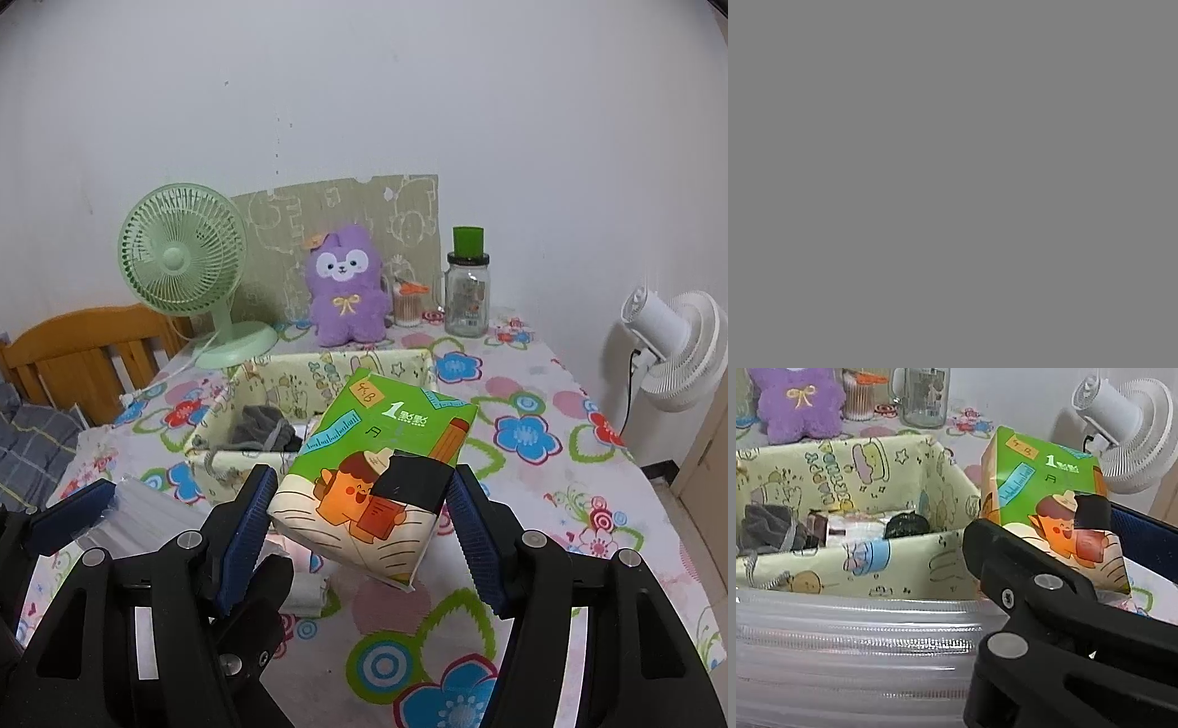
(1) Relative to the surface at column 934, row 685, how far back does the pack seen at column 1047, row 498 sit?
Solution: approx. 36 millimeters
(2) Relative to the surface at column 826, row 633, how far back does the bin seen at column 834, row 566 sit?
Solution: approx. 106 millimeters
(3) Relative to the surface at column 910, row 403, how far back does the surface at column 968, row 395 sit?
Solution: approx. 182 millimeters
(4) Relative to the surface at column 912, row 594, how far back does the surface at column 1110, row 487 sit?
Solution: approx. 583 millimeters
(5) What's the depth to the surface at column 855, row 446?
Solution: approx. 326 millimeters
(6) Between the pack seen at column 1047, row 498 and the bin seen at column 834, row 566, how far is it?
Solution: approx. 130 millimeters
